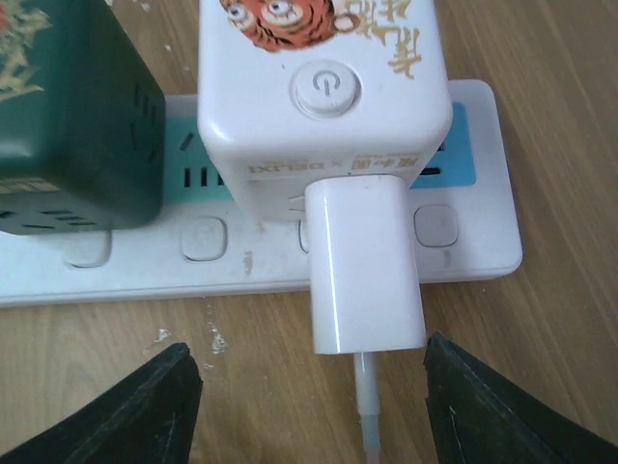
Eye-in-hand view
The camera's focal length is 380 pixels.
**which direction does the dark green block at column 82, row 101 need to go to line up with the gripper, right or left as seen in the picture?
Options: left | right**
right

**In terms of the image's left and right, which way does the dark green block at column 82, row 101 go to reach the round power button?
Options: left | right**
right

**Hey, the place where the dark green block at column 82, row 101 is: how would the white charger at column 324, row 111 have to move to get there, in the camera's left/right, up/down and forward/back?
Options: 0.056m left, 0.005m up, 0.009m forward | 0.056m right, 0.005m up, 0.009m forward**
0.056m left, 0.005m up, 0.009m forward

